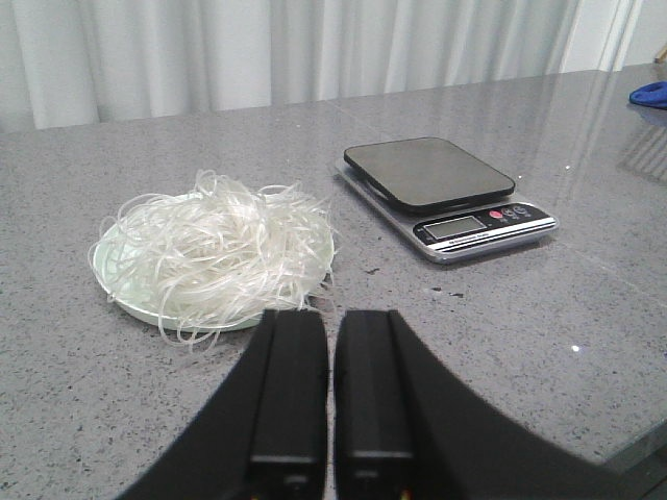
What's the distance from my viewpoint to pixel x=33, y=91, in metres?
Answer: 0.632 metres.
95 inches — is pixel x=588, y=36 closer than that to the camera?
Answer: yep
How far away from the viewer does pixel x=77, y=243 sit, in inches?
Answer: It's roughly 17.2 inches from the lens.
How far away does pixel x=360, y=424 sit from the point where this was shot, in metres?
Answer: I'd say 0.081 metres.
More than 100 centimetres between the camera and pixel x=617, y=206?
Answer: nope
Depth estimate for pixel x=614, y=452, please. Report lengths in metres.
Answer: 0.287 metres from the camera.
